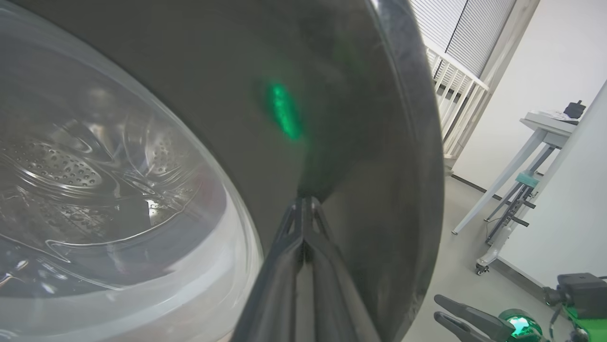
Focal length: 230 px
Input: How far is pixel (499, 275) to pixel (518, 250)?
A. 18 cm B. 37 cm
Output: A. 18 cm
Input: What depth would a depth sensor at the camera report for pixel (499, 275)?
A. 129 cm B. 191 cm
Output: A. 129 cm
Input: How far is pixel (535, 262) from me, looking through this camera?
A. 255 cm B. 122 cm
Output: B. 122 cm
Input: What's the distance from my viewpoint to pixel (493, 282)?
A. 493 cm B. 61 cm C. 122 cm D. 245 cm
Output: C. 122 cm
